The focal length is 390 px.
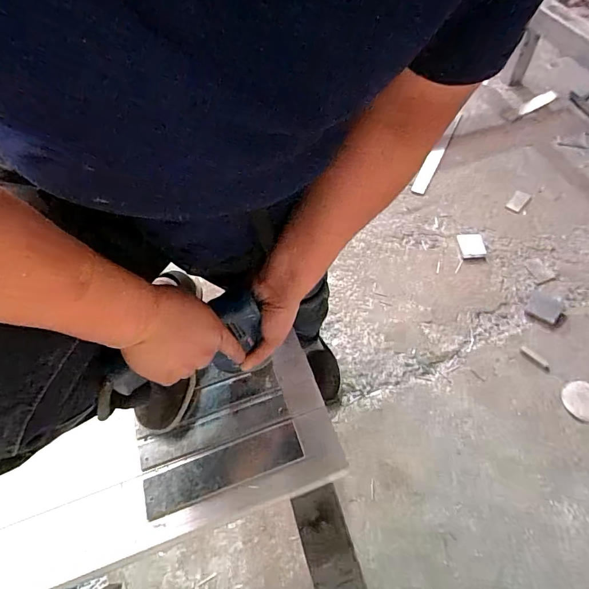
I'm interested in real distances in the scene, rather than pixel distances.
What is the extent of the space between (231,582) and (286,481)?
0.564m

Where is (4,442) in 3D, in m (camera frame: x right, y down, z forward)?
(-0.217, 0.111, 0.295)

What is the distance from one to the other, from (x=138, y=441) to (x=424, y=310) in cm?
99.5

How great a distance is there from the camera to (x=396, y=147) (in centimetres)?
34.9

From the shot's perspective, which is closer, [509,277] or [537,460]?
[537,460]

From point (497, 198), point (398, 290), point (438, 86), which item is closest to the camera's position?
point (438, 86)

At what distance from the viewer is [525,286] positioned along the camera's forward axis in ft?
4.246

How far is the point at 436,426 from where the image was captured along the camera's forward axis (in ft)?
3.820

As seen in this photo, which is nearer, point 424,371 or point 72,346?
point 72,346

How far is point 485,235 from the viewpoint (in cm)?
142.8

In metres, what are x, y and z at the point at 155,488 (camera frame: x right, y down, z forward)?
(-0.212, 0.297, 0.602)

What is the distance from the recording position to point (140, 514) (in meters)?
0.586

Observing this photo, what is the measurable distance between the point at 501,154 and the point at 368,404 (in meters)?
1.232

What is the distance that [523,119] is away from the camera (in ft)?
5.711

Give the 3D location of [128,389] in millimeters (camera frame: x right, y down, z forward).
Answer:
(-176, 100, 417)

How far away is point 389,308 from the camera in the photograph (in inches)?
53.25

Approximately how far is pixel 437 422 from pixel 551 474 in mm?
317

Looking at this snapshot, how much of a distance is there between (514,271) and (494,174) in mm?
503

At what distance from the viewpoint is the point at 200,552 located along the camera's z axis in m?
1.039

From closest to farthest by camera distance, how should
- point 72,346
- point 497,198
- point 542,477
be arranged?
point 72,346 → point 542,477 → point 497,198

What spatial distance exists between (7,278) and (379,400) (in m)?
1.105

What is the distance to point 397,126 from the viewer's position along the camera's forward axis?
1.094ft

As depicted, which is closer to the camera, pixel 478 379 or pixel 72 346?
pixel 72 346
